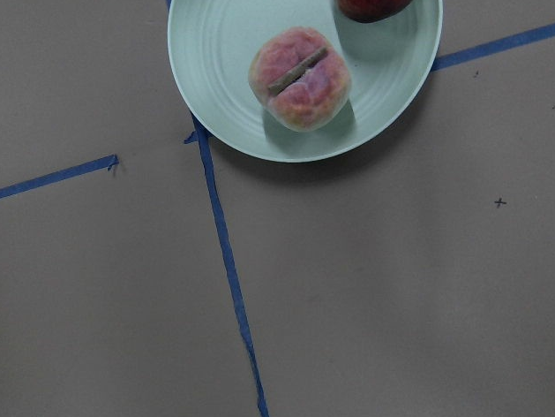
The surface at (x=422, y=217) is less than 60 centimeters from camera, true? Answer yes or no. yes
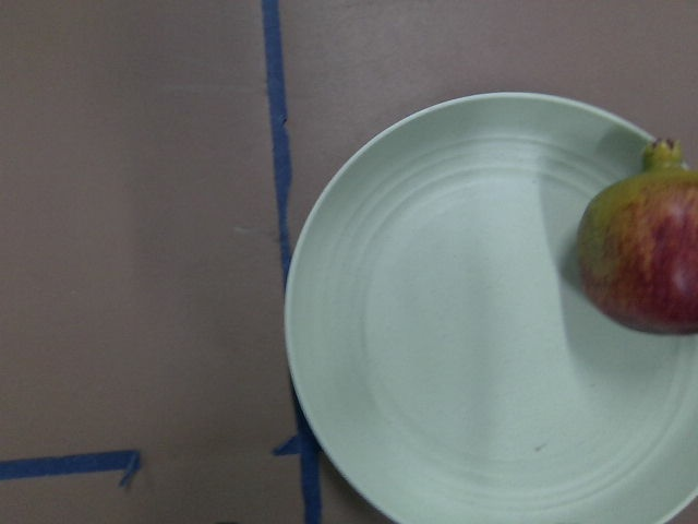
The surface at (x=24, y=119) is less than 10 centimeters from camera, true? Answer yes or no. no
